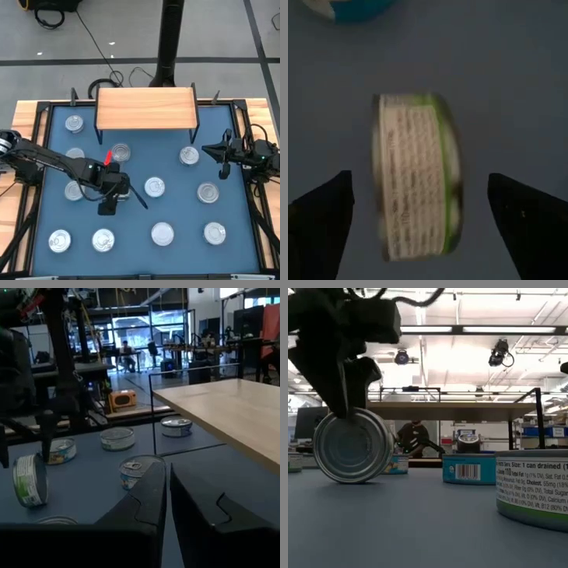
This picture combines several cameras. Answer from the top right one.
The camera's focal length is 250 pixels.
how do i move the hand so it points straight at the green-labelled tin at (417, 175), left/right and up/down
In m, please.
0.005 to the left and 0.012 up

